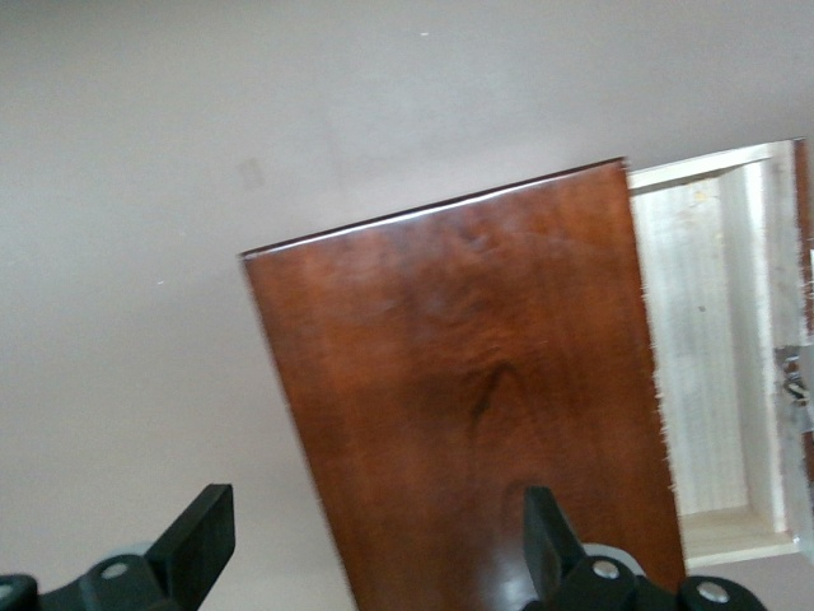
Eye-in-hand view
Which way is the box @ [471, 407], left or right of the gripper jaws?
right

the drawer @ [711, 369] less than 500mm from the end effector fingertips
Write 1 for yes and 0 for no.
1

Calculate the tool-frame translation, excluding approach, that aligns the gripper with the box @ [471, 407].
52mm to the right and 20mm down

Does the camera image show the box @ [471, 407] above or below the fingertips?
above

